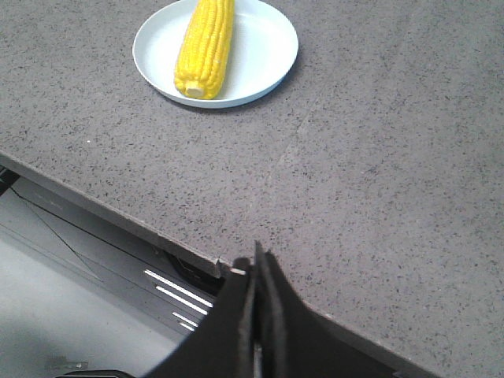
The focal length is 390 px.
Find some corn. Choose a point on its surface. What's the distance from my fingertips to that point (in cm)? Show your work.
Where the fingertips would meet: pixel (259, 286), depth ≈ 11.7 cm
Corn: pixel (201, 62), depth ≈ 38.3 cm
Forward = object depth − fingertip depth = 38.3 − 11.7 = 26.6 cm
Right of the fingertips ≈ -5.0 cm
Down from the fingertips ≈ -14.7 cm
Straight-line distance = √(forward² + right² + down²) = √(26.6² + (-5.0)² + (-14.7)²) = 30.8 cm
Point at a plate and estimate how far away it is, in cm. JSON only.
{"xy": [264, 45], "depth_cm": 46.5}
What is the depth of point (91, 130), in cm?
39.5
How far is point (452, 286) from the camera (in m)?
0.307
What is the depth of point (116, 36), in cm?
47.7
